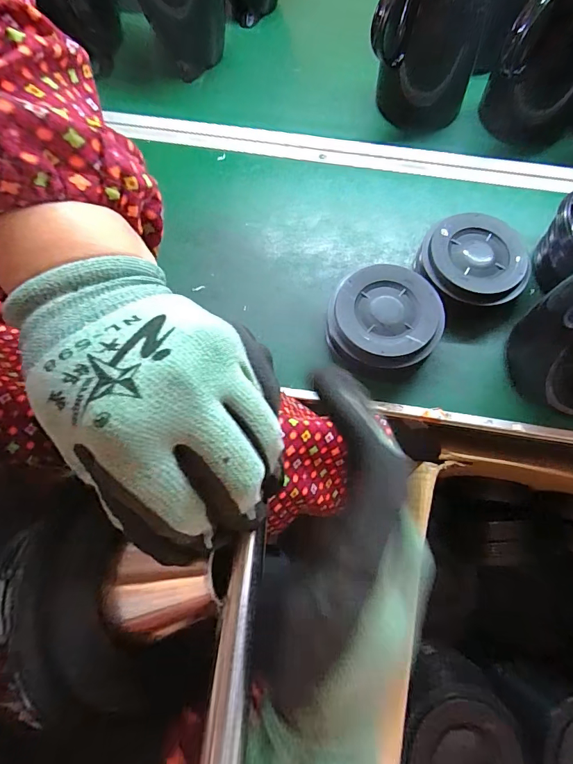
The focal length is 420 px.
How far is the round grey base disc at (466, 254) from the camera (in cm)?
48.7
